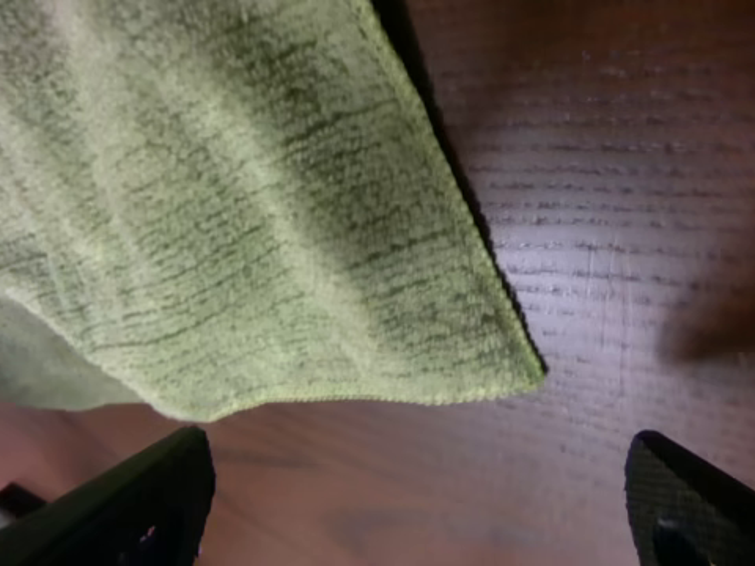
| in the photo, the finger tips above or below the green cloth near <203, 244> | below |
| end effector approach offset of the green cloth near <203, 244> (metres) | 0.054 |
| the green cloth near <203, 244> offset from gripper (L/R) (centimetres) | left by 5.6 |
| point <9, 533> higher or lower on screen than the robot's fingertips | lower |
